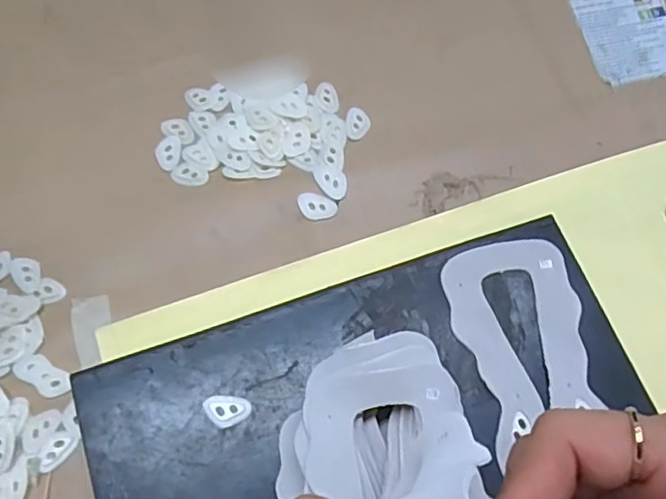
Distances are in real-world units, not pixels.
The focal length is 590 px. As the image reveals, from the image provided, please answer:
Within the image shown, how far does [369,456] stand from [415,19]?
32.6 cm

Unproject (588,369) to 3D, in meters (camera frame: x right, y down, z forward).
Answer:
(0.144, 0.068, 0.326)

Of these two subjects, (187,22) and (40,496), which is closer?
(40,496)

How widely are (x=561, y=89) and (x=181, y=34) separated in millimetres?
283

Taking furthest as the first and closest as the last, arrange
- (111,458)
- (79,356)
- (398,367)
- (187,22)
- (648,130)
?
(187,22) > (648,130) > (79,356) > (111,458) > (398,367)

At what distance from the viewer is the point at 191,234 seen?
390 millimetres

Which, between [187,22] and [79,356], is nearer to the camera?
[79,356]

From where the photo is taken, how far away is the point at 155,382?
13.12 inches

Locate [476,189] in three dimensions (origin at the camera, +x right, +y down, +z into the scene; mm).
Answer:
(97, -40, 395)

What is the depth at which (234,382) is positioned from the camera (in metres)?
0.334

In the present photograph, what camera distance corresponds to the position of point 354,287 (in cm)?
35.1

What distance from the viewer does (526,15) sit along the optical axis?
45.0cm

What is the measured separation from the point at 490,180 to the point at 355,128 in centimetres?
10.0

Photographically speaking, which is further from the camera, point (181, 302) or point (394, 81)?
point (394, 81)

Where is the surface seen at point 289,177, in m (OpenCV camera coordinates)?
(-0.029, -0.048, 0.399)

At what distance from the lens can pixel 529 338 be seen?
33.5cm

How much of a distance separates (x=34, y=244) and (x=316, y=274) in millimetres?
186

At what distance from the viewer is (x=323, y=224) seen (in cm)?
38.6

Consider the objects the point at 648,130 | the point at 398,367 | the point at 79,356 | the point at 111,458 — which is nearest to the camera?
the point at 398,367

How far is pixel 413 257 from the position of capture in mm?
357

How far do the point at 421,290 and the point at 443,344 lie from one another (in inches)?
1.33

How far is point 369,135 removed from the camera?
41.2 cm

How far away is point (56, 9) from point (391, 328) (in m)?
0.355
